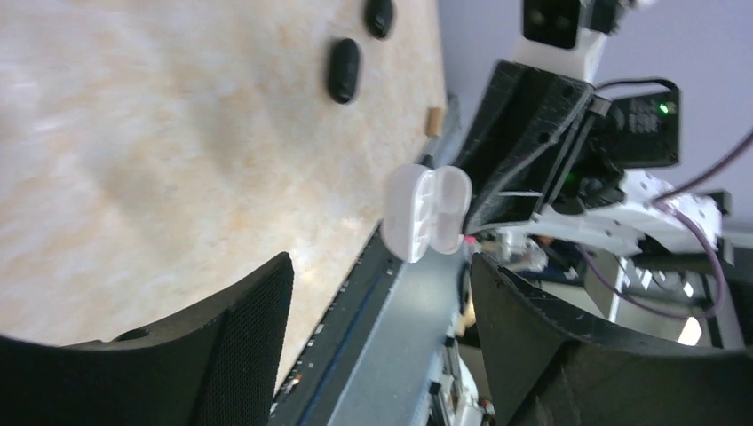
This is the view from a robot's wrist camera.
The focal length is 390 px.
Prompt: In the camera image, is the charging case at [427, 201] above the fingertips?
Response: Yes.

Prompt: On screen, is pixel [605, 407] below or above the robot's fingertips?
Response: Below.

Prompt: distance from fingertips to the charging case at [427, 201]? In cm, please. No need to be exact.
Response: 8 cm.

